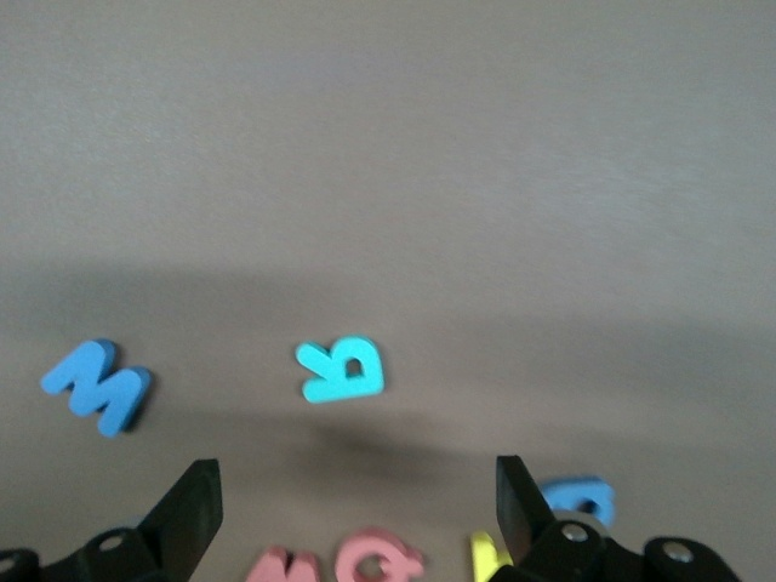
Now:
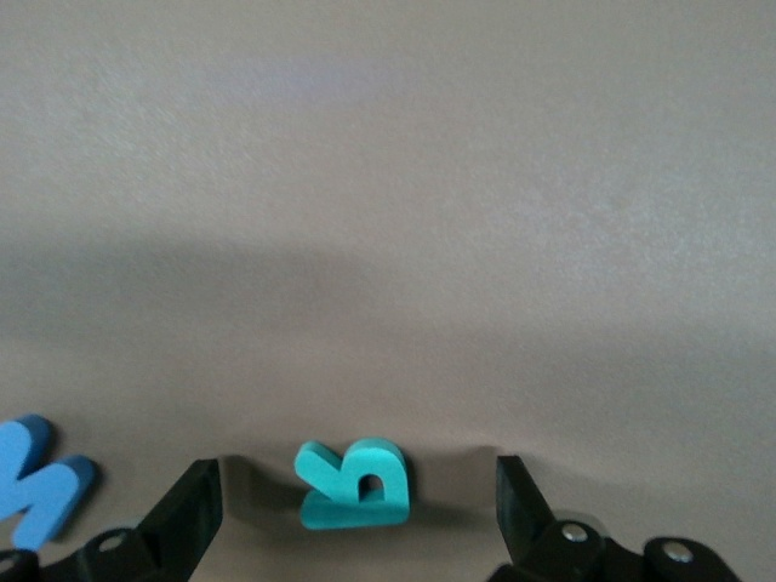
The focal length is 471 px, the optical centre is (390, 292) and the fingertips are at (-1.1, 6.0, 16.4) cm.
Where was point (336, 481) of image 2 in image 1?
[329, 365]
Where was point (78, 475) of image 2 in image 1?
[140, 379]
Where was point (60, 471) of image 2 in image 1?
[127, 375]
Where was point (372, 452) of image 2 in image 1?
[353, 342]
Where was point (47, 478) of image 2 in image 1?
[119, 381]
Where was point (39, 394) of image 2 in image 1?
[104, 322]
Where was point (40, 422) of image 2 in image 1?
[108, 343]
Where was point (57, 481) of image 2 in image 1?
[126, 384]
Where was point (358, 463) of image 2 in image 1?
[343, 350]
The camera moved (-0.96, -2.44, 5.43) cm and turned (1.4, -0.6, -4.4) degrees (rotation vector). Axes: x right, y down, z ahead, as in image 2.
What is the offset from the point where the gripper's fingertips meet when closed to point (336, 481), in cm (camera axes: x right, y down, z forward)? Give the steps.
Match in image 1: (329, 365)
Lens distortion: small
With the camera's turn undone = (329, 365) rotated by (-1.4, 0.6, 4.4) degrees = (328, 372)
Shift in y = 372 - 481 = -109 px
Pixels from centre = 372 - 292 = 80 px
Depth = (focal length * move down - pixels from centre * move ahead) / shift = (471 * (-2.44) - 80 * 5.43) / (-109) = (-1149.24 - 434.4) / (-109) = -1583.64 / (-109) = 14.5 cm
Right of the camera = (x - centre x) * depth / focal length = (336 - 390) * 14.5 / 471 = -1.7 cm
Down from the camera = (y - centre y) * depth / focal length = (481 - 292) * 14.5 / 471 = 5.8 cm
Offset = (right, down, depth) - fingertips = (-1.7, 5.8, 14.5) - (-1.1, 6.0, 16.4) = (-0.6, -0.2, -1.9) cm
Would closing now pinch that exact spot? yes
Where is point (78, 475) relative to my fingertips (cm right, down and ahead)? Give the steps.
Match in image 1: (140, 379)
Lens distortion: small
With the camera's turn undone = (140, 379) rotated by (-1.4, 0.6, 4.4) degrees = (139, 371)
Shift in y = 371 - 475 = -104 px
Pixels from centre = 371 - 292 = 79 px
Depth = (focal length * move down - pixels from centre * move ahead) / shift = (471 * (-2.44) - 79 * 5.43) / (-104) = (-1149.24 - 428.97) / (-104) = -1578.21 / (-104) = 15.2 cm
Right of the camera: about -10.2 cm
Down from the camera: about 6.0 cm
Offset = (right, down, depth) - fingertips = (-10.2, 6.0, 15.2) - (-1.1, 6.0, 16.4) = (-9.1, 0.0, -1.2) cm
Would closing now pinch that exact spot? no
